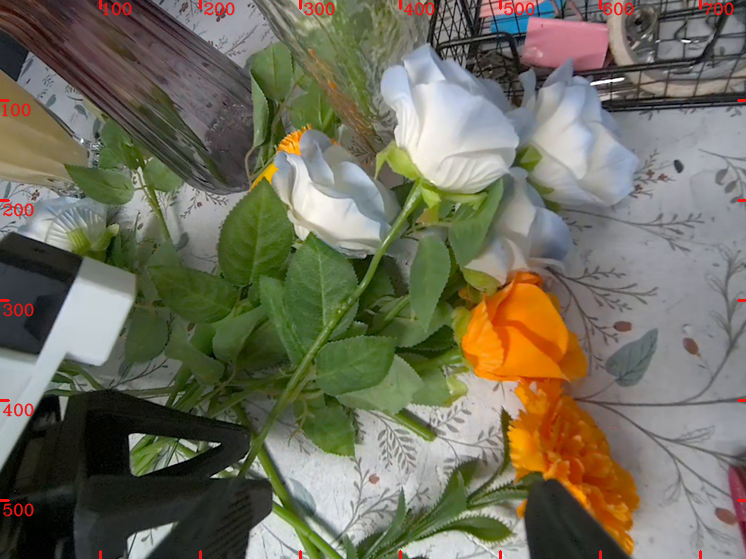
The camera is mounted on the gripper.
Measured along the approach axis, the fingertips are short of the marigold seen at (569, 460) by 62 mm.
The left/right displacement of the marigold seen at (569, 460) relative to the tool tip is 74 mm to the right.
